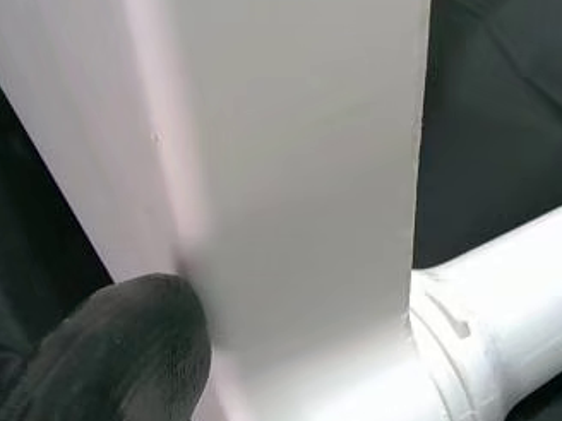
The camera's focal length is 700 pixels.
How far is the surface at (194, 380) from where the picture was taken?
8.7 centimeters
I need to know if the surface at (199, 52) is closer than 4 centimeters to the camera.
Nope
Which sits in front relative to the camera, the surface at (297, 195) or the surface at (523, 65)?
The surface at (297, 195)
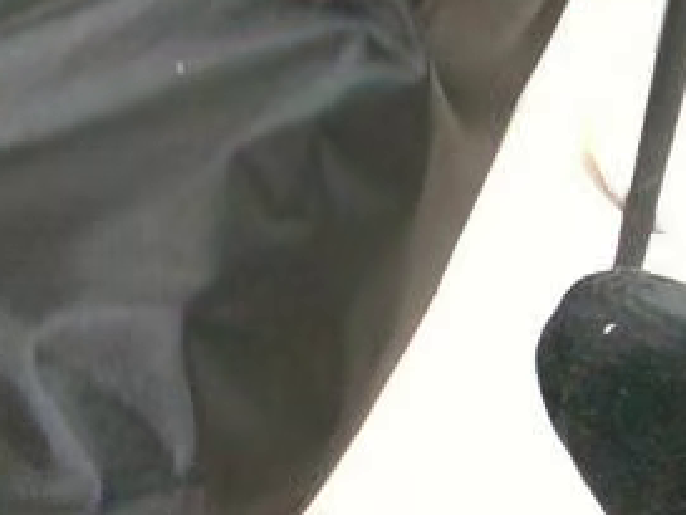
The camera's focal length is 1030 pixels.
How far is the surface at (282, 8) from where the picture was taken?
16.7 centimeters
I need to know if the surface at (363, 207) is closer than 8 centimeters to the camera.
Nope
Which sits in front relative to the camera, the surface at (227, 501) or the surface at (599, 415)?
The surface at (599, 415)
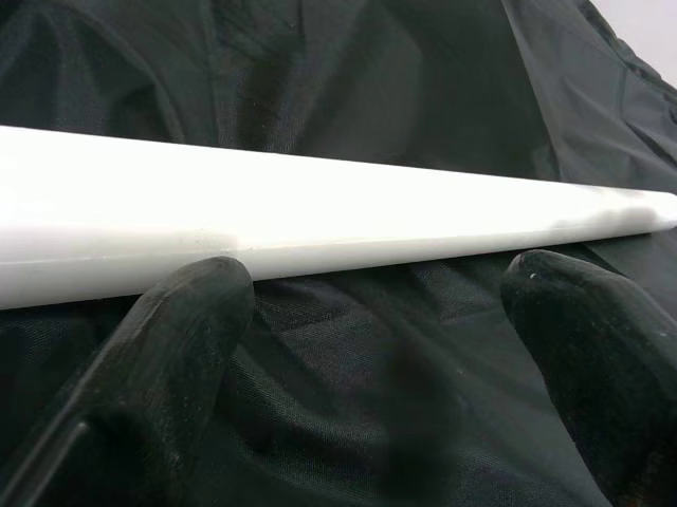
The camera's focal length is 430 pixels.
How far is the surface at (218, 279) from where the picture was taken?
8.4 centimeters
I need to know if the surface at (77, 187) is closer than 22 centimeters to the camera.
Yep
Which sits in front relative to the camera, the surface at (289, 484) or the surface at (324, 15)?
The surface at (289, 484)
